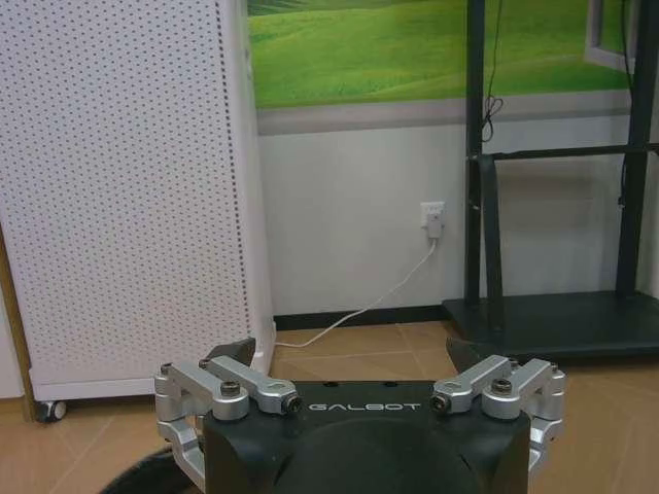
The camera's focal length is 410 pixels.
<question>How far off is the spot at (172,121) from whoever took this picture, in cm? A rough figure will do. Answer in JSON.</question>
<answer>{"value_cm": 85}</answer>
<question>distance camera the spot at (96,55)
Give it in cm. A rough figure will do. Answer in JSON.</question>
<answer>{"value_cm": 82}</answer>
<question>How far does the camera sit from the spot at (84,136), in cm? A rough figure will do. Answer in JSON.</question>
<answer>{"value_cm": 85}</answer>
<question>Estimate depth: the spot at (562,154). Give it in cm. A rough figure will do. Answer in JSON.</question>
<answer>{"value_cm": 107}</answer>
<question>how much deeper in the frame is the spot at (609,329) than the spot at (63,325)
Give it in cm. A rough figure will do. Answer in JSON.</question>
<answer>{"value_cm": 19}</answer>
<question>Guess how far the spot at (513,226) is from the lens. Give it in cm. A rough figure will do. Answer in JSON.</question>
<answer>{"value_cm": 143}</answer>
<question>Estimate the distance that separates the spot at (562,154) and the spot at (84,136). Give it in cm. A rough figure will do. Answer in JSON.</question>
<answer>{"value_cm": 116}</answer>
<question>how far between the spot at (609,329) and the spot at (513,226)
Give it in cm. A rough figure will do. Answer in JSON.</question>
<answer>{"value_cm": 45}</answer>
